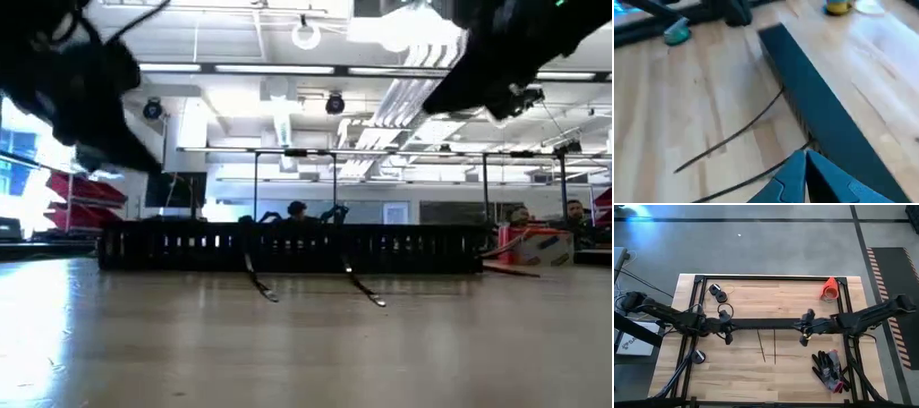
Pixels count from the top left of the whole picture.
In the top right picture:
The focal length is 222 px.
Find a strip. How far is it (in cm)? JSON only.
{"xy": [820, 108], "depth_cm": 27.3}
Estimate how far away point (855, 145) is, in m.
0.235
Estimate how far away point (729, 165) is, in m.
0.295
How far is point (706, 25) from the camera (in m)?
0.534
